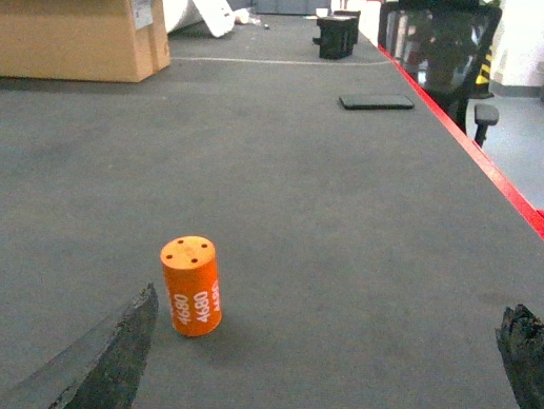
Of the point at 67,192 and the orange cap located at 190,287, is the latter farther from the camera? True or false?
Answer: false
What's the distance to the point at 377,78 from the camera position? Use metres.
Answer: 1.252 m
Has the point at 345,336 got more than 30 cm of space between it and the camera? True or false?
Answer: true
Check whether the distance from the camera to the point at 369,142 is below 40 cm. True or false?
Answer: false
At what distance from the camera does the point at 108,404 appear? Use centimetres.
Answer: 7.8 cm
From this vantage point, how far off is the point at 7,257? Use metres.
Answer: 0.478 m
